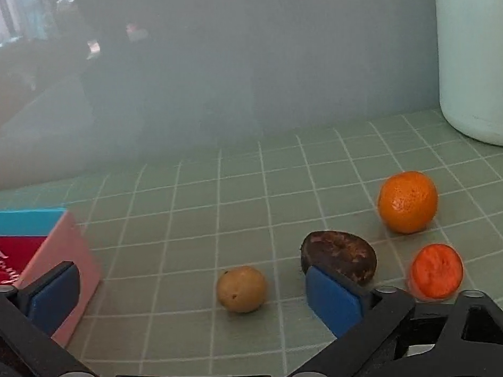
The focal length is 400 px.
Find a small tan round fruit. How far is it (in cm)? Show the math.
Pixel: (241, 288)
Edges: (216, 289), (268, 289)
Apparent size = 268 − 216 = 52 px
Actual size ≈ 2.8 cm
Distance = focal length × actual size ÷ apparent size = 400 × 2.8 ÷ 52 = 21.5 cm
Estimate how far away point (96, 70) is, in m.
0.410
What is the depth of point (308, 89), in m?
0.397
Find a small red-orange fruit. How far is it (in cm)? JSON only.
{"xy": [437, 270], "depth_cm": 17.4}
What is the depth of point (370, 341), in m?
0.071
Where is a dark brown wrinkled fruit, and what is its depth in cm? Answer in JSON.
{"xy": [337, 254], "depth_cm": 19.6}
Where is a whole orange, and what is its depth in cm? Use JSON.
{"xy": [406, 202], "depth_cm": 21.4}
